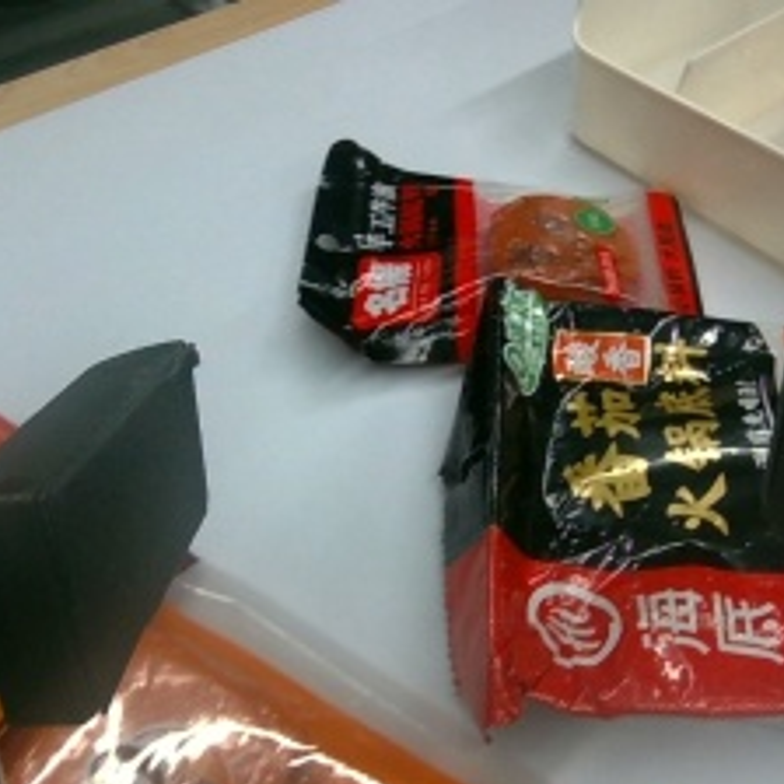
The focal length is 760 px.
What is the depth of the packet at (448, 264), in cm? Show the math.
Physical size ≈ 15.1 cm
Opposite edges: (309, 241), (696, 305)
Apparent size = sqrt((696 - 309)^2 + (305 - 241)^2) = 392 px
Depth = focal length * physical size / apparent size = 760 * 15.1 / 392 = 29.3 cm
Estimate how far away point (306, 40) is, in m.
0.425
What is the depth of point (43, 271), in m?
0.302
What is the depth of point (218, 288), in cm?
30.1
